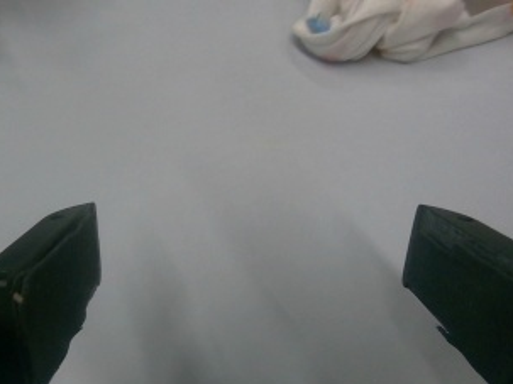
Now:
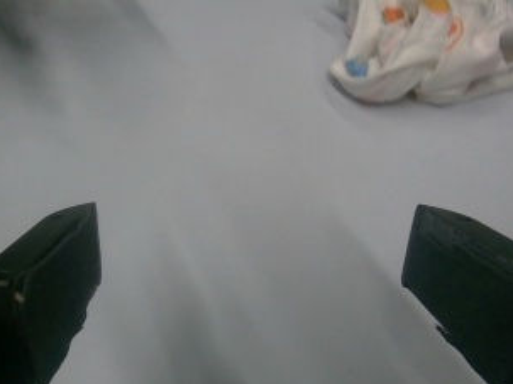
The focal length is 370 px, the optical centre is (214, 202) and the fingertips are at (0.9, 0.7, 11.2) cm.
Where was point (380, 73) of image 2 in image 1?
[341, 27]
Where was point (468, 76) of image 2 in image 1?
[431, 29]
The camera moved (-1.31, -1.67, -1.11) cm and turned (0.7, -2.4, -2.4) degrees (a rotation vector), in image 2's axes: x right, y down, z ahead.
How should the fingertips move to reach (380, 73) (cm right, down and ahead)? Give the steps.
Match in image 1: (341, 27)
Lens distortion: small
Corrected for the turn = (341, 27) rotated by (-0.7, 2.4, 2.4) degrees = (365, 36)
Parallax in y = 36 − 73 = -37 px
Pixels from centre = 36 − 202 = -166 px
Depth = (focal length × move down − pixels from centre × move ahead) / parallax = (370 × (-1.67) − (-166) × (-1.11)) / (-37) = (-617.9 − 184.26) / (-37) = -802.16 / (-37) = 21.7 cm
Right of the camera = (x − centre x) × depth / focal length = (380 − 214) × 21.7 / 370 = 9.7 cm
Down from the camera = (y − centre y) × depth / focal length = (73 − 202) × 21.7 / 370 = -7.6 cm
From the fingertips = (right, down, depth) − fingertips = (9.7, -7.6, 21.7) − (0.9, 0.7, 11.2) = (8.8, -8.3, 10.5) cm
Would closing now pinch that exact spot? no
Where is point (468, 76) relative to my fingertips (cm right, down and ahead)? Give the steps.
Match in image 1: (431, 29)
Lens distortion: small
Corrected for the turn = (431, 29) rotated by (-0.7, 2.4, 2.4) degrees = (458, 40)
Parallax in y = 40 − 76 = -36 px
Pixels from centre = 40 − 202 = -162 px
Depth = (focal length × move down − pixels from centre × move ahead) / parallax = (370 × (-1.67) − (-162) × (-1.11)) / (-36) = (-617.9 − 179.82) / (-36) = -797.72 / (-36) = 22.2 cm
Right of the camera ≈ 15.4 cm
Down from the camera ≈ -7.6 cm
From the fingertips = (right, down, depth) − fingertips = (15.4, -7.6, 22.2) − (0.9, 0.7, 11.2) = (14.5, -8.3, 11.0) cm
Would closing now pinch that exact spot? no
